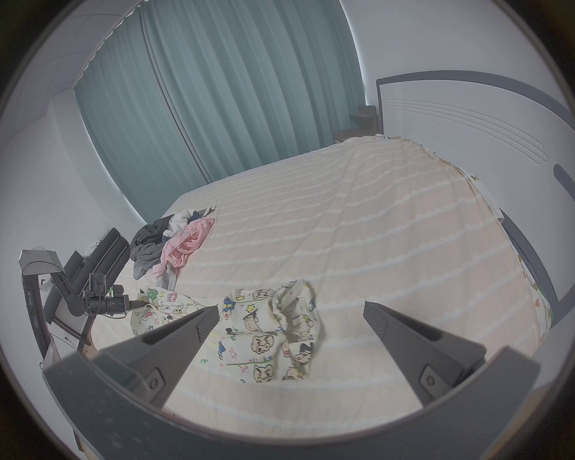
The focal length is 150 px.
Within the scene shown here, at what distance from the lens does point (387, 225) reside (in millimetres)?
376

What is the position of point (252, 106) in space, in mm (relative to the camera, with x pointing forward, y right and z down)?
(1126, -303, -1089)

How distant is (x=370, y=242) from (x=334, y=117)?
4.726 ft

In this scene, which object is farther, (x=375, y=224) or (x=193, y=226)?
(x=193, y=226)

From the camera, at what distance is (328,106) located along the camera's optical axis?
117.9 centimetres

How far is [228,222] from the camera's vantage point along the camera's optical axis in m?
0.695

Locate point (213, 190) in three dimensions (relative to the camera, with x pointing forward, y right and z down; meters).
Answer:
(1.147, -0.591, -0.315)

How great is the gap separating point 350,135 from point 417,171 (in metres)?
1.026

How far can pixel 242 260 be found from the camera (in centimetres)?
48.7

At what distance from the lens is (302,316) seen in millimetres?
297

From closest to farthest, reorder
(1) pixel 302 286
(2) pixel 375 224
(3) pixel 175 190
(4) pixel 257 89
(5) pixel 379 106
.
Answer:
(1) pixel 302 286, (2) pixel 375 224, (5) pixel 379 106, (4) pixel 257 89, (3) pixel 175 190

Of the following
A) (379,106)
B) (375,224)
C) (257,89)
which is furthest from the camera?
(257,89)

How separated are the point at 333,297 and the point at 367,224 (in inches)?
9.07

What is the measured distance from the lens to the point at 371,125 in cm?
103.8

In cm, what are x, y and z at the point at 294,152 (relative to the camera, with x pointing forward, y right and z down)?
(142.4, 7.1, -75.6)

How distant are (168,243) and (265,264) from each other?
1.545ft

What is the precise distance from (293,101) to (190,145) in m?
1.103

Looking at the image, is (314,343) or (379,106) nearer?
(314,343)

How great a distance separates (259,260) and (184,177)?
1.715 metres

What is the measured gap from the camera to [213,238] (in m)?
0.636

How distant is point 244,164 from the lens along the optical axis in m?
1.503

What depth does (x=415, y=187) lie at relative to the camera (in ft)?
1.192

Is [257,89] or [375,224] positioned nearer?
[375,224]
